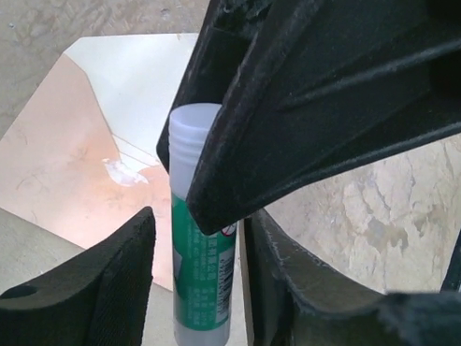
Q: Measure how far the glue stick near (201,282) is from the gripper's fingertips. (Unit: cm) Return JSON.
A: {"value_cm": 4.0}
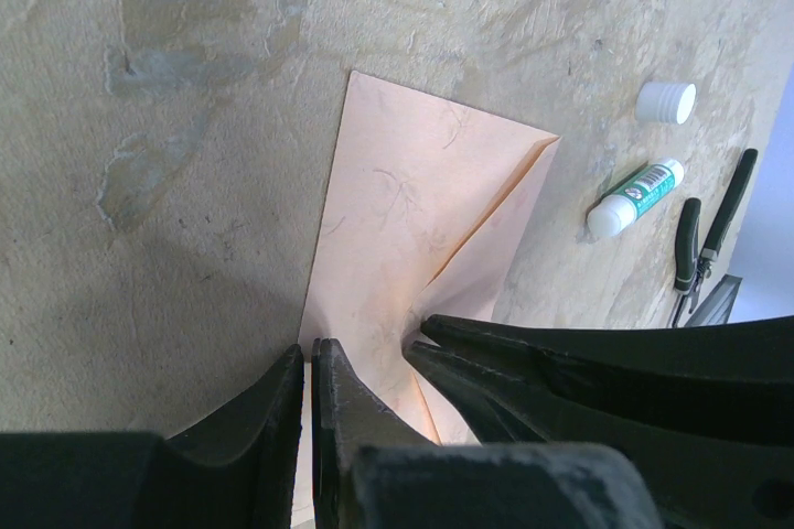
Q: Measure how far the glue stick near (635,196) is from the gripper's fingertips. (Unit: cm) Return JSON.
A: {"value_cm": 20.5}
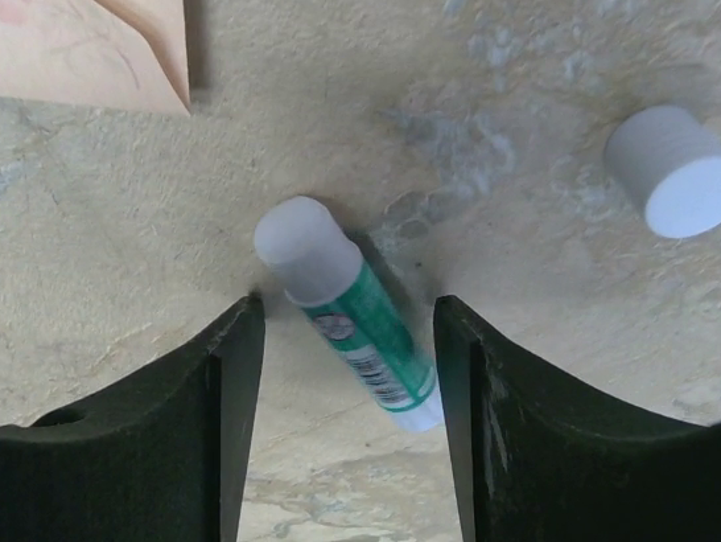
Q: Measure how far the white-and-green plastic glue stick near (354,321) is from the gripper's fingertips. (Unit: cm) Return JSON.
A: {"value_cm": 2.0}
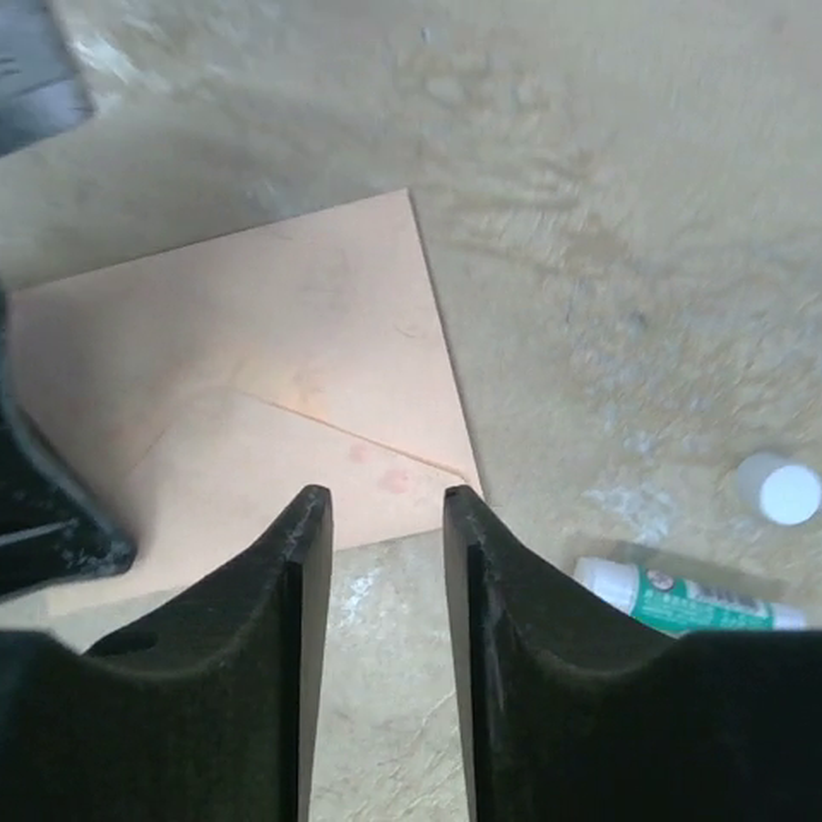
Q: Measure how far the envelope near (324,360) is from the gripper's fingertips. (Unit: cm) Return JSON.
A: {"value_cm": 11.4}
